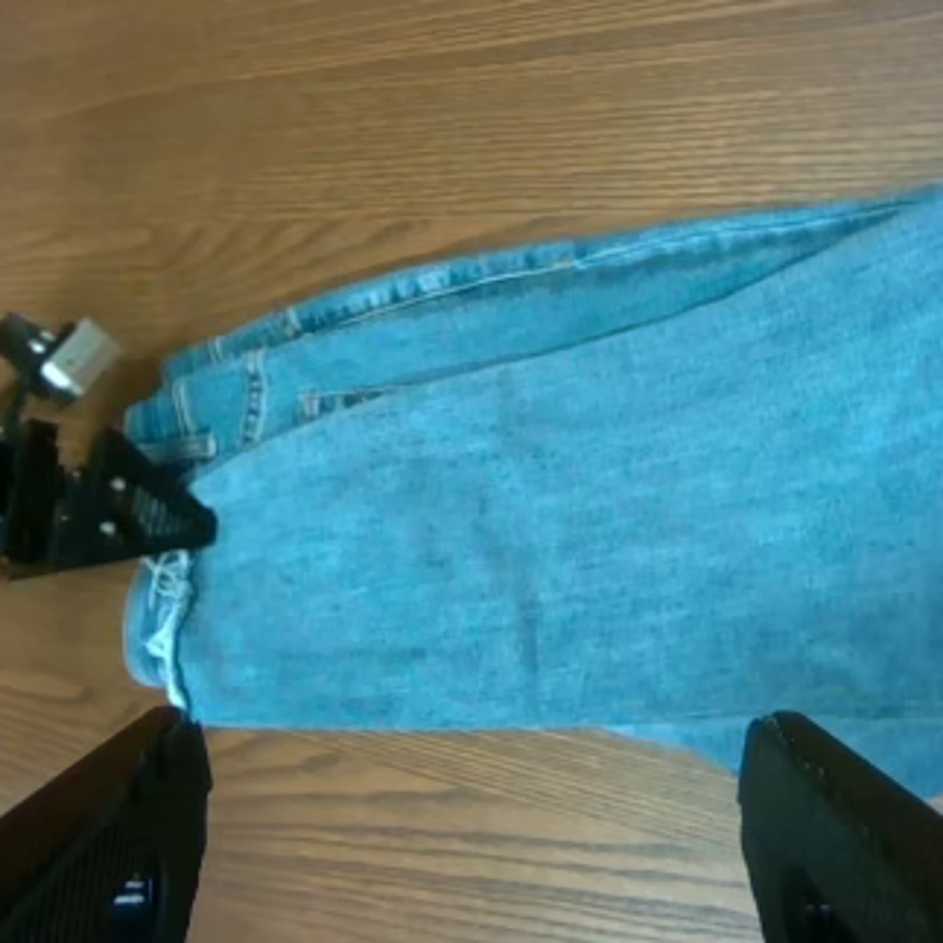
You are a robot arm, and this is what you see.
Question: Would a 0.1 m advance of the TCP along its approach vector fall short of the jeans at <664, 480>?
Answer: Yep.

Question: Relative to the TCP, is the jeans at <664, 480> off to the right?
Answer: Yep.

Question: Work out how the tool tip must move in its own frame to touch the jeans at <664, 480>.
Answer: Right 0.082 m, then down 0.126 m, then forward 0.290 m.

